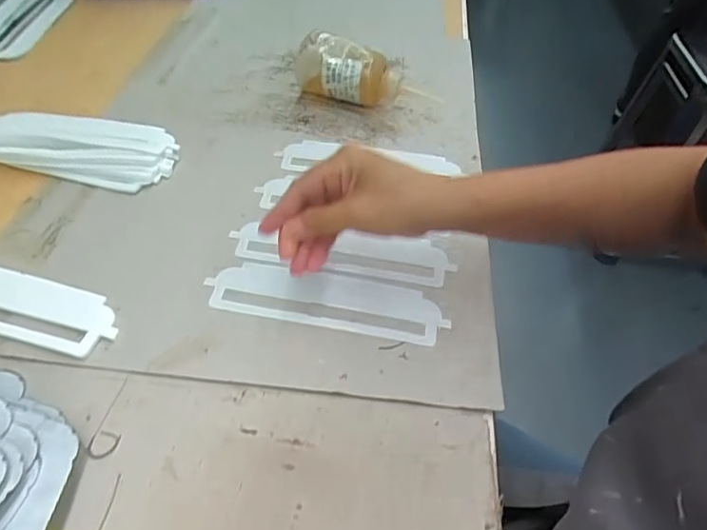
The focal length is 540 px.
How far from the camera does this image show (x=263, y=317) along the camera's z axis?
40.9 centimetres

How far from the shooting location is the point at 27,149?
0.498m

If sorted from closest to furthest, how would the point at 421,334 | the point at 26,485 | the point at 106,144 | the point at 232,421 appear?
the point at 26,485 < the point at 232,421 < the point at 421,334 < the point at 106,144

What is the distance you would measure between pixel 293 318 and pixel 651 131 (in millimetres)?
1169

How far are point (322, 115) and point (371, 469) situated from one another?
384 millimetres

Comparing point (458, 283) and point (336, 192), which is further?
point (458, 283)

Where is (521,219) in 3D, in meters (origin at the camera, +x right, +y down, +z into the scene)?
(0.123, -0.033, 0.390)

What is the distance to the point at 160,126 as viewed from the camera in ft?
1.761

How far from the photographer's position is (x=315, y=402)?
1.208 ft

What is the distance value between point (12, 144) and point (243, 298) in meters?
0.279

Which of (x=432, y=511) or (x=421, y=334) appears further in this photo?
(x=421, y=334)

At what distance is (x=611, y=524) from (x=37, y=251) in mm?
449

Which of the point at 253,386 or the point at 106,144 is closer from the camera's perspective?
the point at 253,386

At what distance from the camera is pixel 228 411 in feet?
1.186

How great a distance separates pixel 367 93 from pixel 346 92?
0.023m

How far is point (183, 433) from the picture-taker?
34.8cm

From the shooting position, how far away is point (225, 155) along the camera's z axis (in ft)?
1.782

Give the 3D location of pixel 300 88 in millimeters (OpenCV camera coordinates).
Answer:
(-62, -204, 619)

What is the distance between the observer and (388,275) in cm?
44.1

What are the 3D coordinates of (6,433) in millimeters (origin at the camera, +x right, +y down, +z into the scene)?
(-203, 98, 313)

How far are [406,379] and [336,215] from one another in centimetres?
12.6

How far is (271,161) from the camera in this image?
21.22 inches

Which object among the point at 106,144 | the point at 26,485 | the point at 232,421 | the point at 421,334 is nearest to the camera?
the point at 26,485
